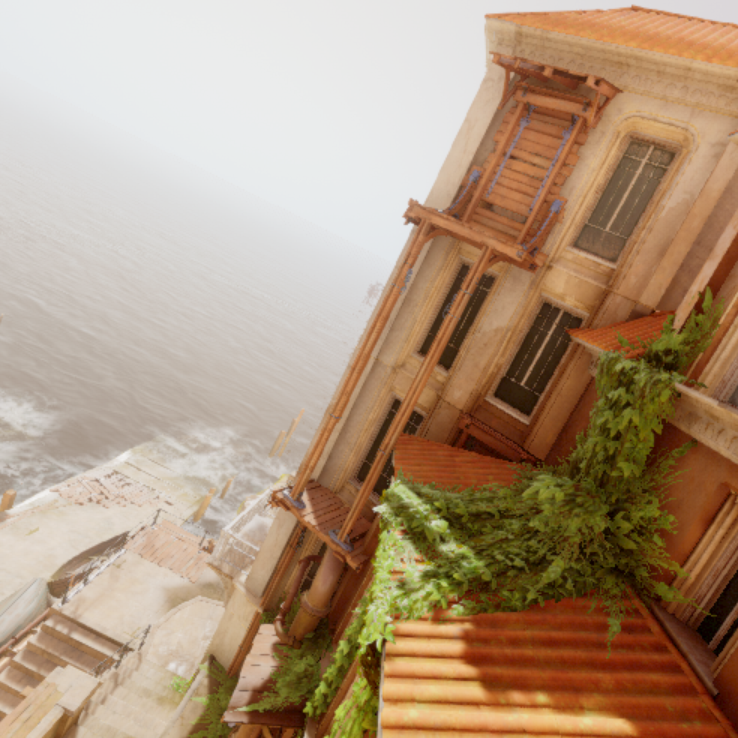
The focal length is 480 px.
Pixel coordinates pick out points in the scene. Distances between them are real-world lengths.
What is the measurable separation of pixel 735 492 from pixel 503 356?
19.3ft

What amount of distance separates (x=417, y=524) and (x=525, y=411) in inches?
189

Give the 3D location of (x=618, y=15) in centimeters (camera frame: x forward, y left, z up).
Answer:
(1084, -605, 854)

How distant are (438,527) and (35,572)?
74.4 ft

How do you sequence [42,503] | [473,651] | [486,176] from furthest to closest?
1. [42,503]
2. [486,176]
3. [473,651]

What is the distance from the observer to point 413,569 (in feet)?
21.2

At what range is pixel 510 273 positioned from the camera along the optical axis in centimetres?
1068

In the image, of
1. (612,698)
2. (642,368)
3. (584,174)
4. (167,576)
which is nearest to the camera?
(612,698)

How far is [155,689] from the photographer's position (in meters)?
14.8

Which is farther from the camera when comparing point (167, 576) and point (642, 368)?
point (167, 576)

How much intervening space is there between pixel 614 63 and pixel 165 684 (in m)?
20.2

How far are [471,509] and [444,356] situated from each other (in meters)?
4.93

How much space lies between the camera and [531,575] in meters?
6.23

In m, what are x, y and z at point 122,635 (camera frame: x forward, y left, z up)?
(16.86, 8.06, -8.75)

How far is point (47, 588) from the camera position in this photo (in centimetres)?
2095

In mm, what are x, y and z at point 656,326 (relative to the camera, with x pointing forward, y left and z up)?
(8510, -5341, 797)

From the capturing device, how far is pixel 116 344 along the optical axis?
181ft

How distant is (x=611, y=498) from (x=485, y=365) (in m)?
4.50

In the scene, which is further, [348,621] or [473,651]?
[348,621]

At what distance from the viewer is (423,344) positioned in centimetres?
1227

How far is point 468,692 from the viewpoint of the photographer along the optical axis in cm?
469

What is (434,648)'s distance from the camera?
520 cm

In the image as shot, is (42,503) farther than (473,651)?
Yes
